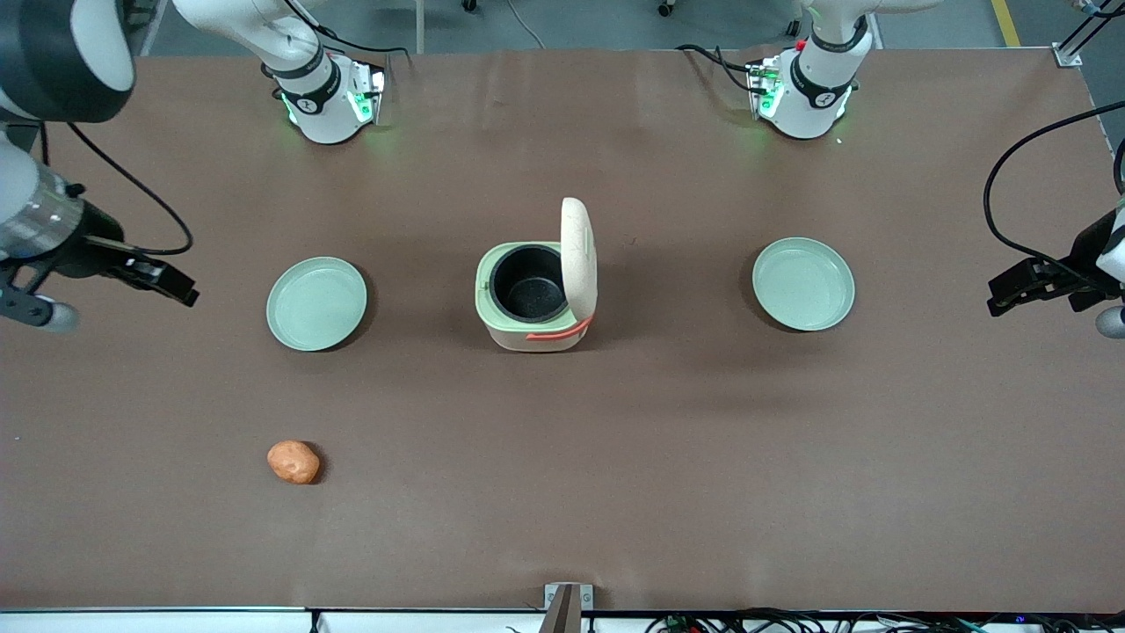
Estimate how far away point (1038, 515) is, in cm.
99.2
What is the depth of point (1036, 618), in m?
0.930
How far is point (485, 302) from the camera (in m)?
0.985
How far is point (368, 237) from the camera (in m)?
1.215
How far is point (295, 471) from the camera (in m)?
0.996
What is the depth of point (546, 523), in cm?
101.0
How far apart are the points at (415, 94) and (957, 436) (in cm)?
131.5
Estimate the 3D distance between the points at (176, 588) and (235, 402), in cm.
32.2
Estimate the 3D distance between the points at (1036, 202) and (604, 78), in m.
0.958
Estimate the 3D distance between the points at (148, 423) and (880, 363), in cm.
137.9
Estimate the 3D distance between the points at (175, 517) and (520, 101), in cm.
106.5
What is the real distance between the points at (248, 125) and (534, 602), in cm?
118.7
